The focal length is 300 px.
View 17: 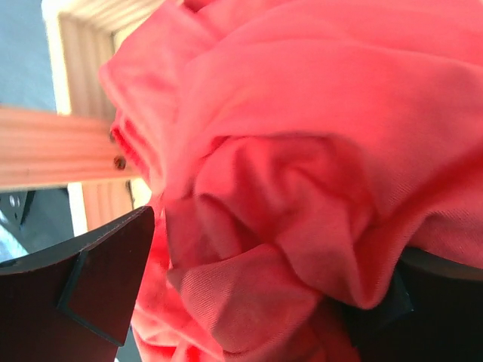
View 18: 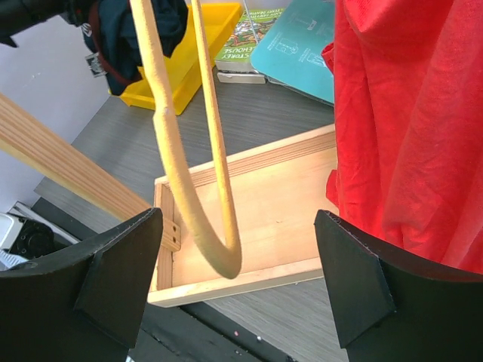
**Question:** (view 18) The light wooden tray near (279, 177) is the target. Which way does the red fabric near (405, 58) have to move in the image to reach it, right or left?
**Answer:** left

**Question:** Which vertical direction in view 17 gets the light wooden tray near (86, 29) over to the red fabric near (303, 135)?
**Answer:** down

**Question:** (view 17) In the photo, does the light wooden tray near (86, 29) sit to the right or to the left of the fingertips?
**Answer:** left

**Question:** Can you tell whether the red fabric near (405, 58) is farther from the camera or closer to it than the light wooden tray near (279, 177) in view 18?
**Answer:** closer

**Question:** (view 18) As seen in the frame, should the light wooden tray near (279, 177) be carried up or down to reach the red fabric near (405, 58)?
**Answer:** up

